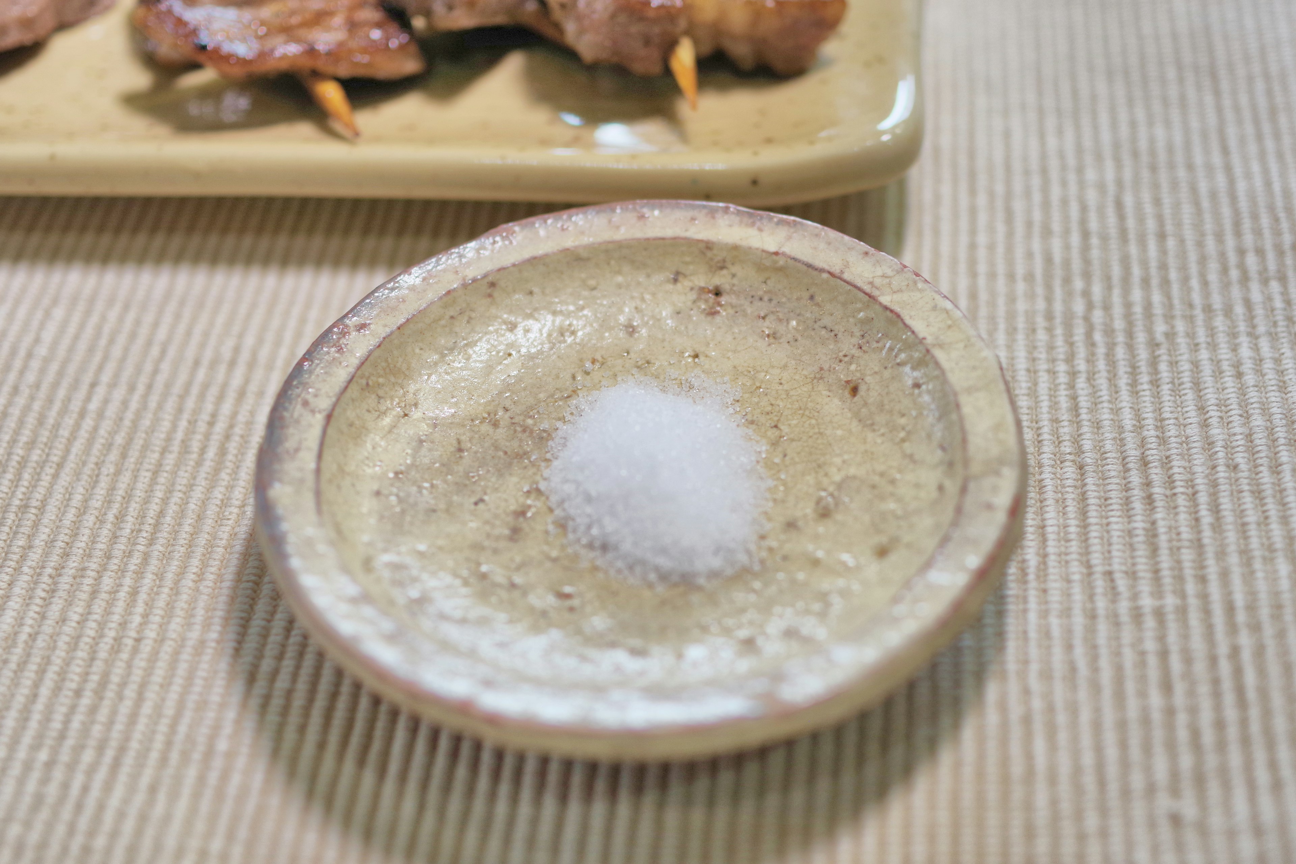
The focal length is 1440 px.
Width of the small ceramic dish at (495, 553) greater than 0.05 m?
yes
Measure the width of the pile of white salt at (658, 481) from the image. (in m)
0.026
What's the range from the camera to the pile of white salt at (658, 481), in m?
0.176
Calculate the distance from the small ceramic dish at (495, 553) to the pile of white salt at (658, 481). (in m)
0.022
